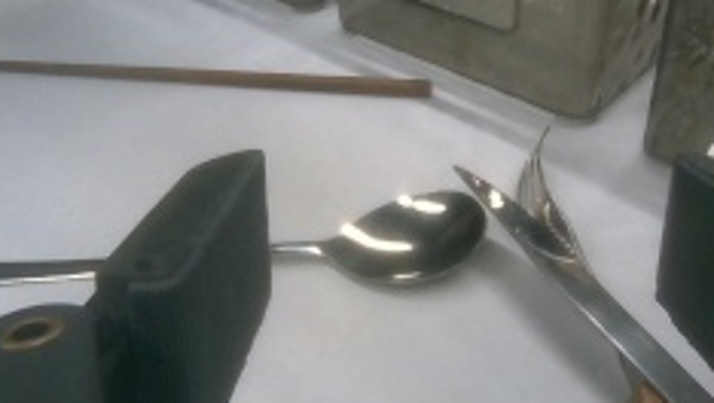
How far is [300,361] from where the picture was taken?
7.77 inches

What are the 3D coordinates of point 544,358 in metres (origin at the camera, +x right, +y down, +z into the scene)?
(0.053, 0.044, 0.188)

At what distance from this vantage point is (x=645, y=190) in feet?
0.762

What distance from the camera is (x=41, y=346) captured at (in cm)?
6.4

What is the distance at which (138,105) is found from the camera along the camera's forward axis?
314 millimetres

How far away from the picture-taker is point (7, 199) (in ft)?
0.889

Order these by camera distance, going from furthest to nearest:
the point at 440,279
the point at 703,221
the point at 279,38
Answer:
the point at 279,38 > the point at 440,279 > the point at 703,221

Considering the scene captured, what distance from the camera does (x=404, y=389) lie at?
0.612 feet

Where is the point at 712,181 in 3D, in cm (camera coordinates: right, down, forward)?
(4.7, -0.3, 8.5)

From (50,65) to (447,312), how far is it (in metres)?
0.255

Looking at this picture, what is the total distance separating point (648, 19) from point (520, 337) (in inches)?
5.89

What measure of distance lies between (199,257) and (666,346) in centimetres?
15.7

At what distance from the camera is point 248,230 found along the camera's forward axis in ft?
0.295

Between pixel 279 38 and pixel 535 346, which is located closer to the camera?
pixel 535 346

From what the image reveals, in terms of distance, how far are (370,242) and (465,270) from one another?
0.105ft

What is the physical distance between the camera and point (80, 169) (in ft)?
0.920

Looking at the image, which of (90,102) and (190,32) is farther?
(190,32)
